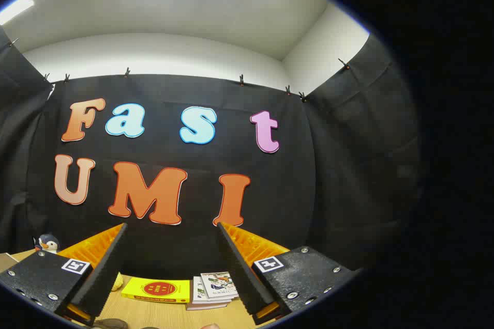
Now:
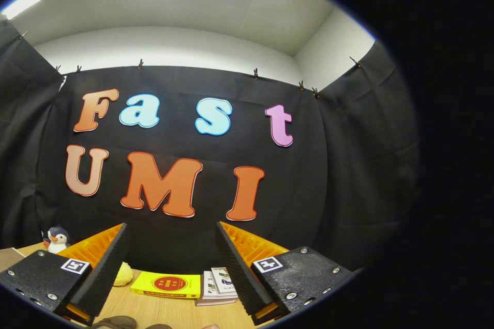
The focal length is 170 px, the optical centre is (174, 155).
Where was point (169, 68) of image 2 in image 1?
[155, 77]
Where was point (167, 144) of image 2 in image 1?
[152, 153]
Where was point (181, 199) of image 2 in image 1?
[167, 207]
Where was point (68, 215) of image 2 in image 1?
[58, 223]
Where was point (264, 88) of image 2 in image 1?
[249, 95]
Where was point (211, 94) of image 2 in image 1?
[196, 103]
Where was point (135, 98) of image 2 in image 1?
[121, 107]
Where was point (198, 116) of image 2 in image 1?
[182, 125]
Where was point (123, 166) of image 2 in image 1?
[110, 175]
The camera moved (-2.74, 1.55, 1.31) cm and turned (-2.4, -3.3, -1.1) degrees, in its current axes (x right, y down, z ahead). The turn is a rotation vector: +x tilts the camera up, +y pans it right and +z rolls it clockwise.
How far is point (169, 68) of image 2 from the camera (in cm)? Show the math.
In image 1: (155, 77)
Lens distortion: too large to triangulate
Estimated depth ≈ 105.4 cm
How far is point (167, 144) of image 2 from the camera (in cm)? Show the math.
In image 1: (152, 153)
Lens distortion: small
With the camera's turn undone = (152, 153) rotated by (2.4, 3.3, 1.1) degrees = (162, 146)
Shift in x = 162 - 167 = -5 px, too small to triangulate
Estimated depth ≈ 87.0 cm
